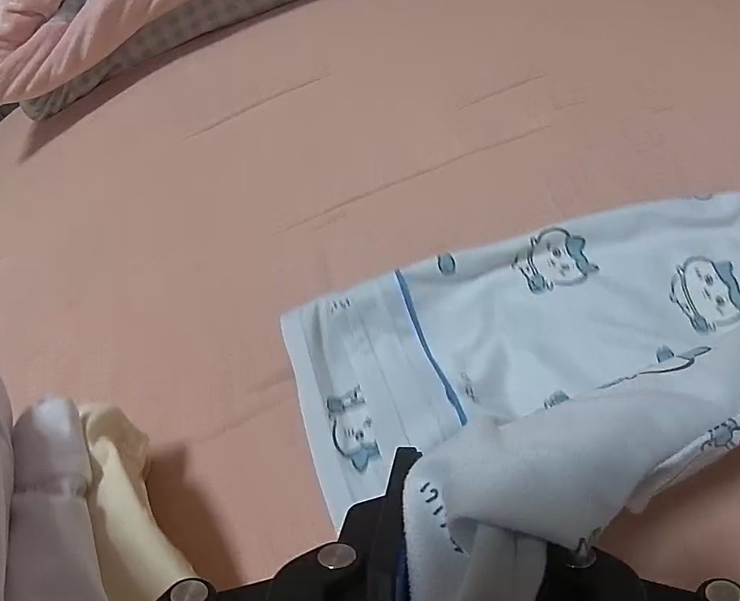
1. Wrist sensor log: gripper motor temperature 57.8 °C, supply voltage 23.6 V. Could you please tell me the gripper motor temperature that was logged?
57.8 °C
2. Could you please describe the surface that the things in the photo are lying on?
They are lying on a peach-pink fabric surface that looks like a bed.
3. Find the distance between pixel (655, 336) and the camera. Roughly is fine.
about 7 inches
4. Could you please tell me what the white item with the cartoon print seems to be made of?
Soft, thin fabric
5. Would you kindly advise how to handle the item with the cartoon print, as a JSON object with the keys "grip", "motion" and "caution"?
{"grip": "pinch an edge gently but firmly", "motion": "lift slowly and smooth out the folds", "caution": "avoid pulling hard or snagging it"}
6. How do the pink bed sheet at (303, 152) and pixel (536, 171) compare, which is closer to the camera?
pixel (536, 171)
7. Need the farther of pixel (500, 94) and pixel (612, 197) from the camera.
pixel (500, 94)
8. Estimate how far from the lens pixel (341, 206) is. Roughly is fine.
about 11 inches
